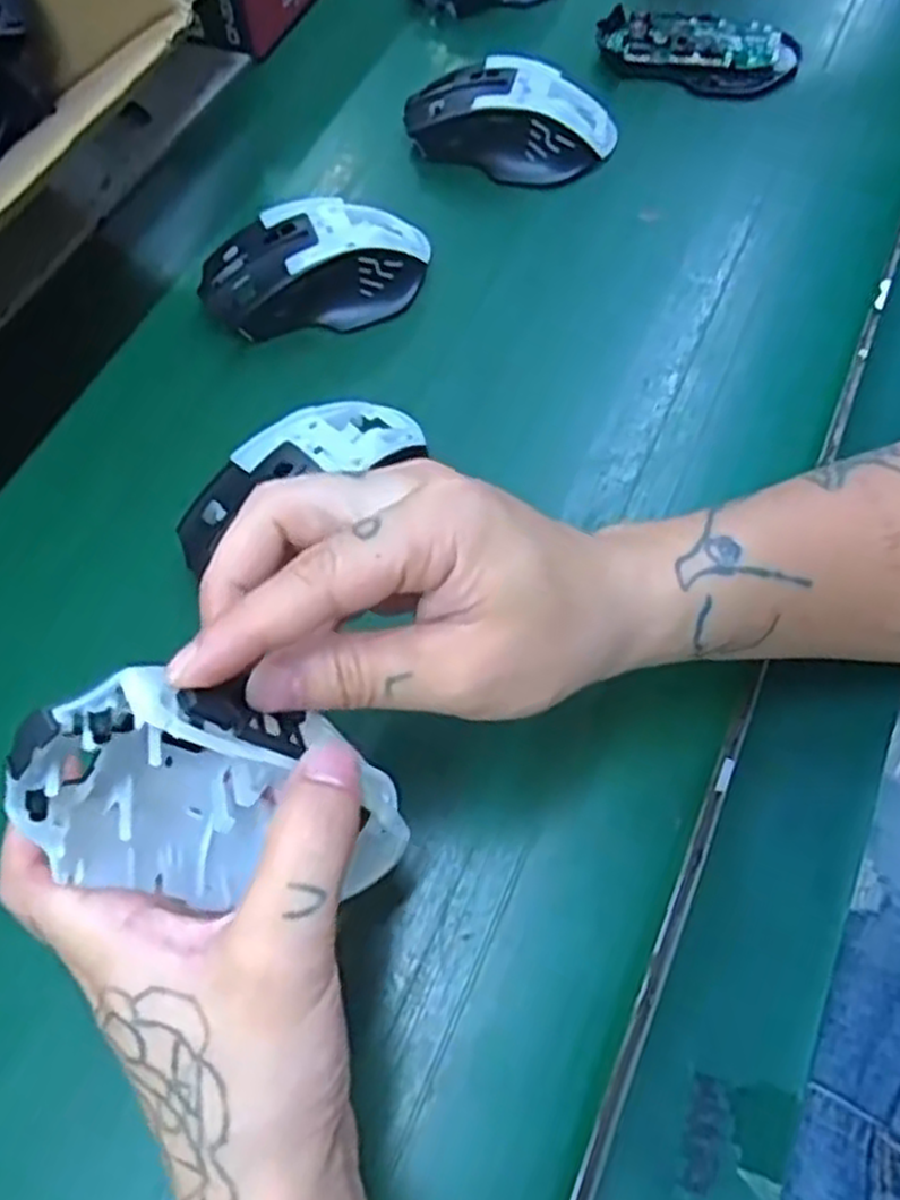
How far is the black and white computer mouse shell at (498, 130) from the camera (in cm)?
48.5
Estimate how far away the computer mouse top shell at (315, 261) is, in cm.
43.9
